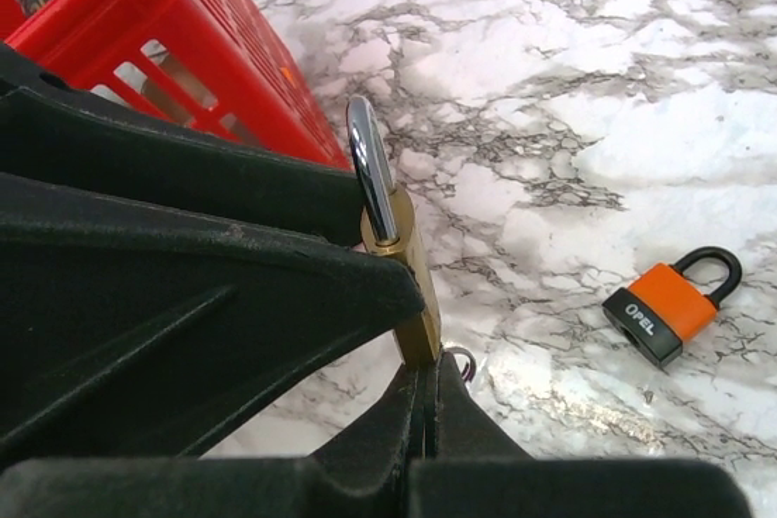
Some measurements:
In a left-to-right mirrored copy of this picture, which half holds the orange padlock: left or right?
left

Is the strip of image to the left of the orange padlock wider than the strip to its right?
yes

